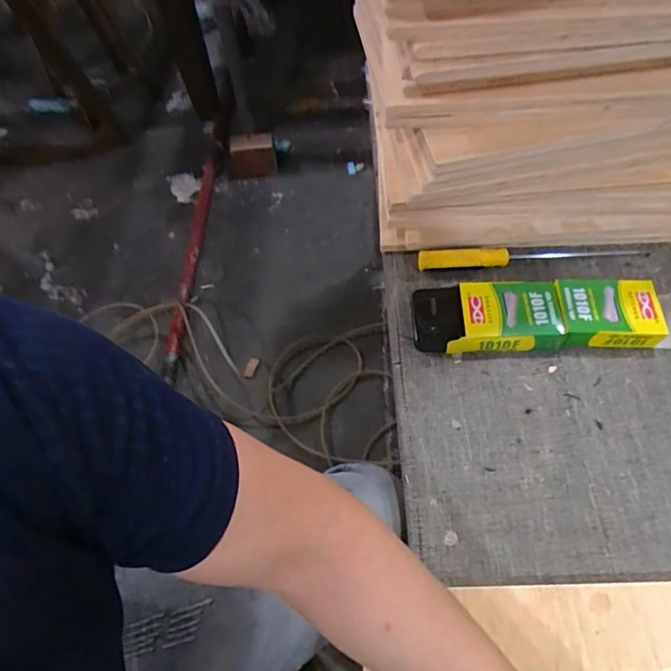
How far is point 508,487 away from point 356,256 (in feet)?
3.029

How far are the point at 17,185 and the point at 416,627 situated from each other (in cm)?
175.2

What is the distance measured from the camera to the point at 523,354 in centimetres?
55.9

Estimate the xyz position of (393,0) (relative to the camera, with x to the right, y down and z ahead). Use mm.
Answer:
(51, -294, 420)

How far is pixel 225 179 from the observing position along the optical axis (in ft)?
4.908

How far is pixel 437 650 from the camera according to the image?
32.4 cm

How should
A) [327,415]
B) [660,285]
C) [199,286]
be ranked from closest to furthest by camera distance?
[660,285]
[327,415]
[199,286]

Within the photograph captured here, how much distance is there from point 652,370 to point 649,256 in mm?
166

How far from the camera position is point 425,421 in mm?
525

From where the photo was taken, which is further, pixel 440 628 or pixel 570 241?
pixel 570 241

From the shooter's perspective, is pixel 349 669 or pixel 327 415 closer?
pixel 349 669

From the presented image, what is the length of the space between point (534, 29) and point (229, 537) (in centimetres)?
47.3

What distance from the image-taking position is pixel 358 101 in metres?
1.508

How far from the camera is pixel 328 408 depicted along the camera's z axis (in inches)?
43.18

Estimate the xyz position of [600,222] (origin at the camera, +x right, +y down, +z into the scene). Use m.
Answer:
(0.339, -0.144, 0.611)

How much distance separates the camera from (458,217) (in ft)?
1.973

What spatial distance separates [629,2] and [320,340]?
870mm

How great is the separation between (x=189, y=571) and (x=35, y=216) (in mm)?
1564

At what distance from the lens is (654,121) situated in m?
0.506

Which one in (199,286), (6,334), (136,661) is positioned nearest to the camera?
(6,334)

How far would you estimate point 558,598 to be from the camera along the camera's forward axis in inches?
16.65

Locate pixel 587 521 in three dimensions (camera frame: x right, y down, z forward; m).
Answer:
(0.246, 0.182, 0.467)
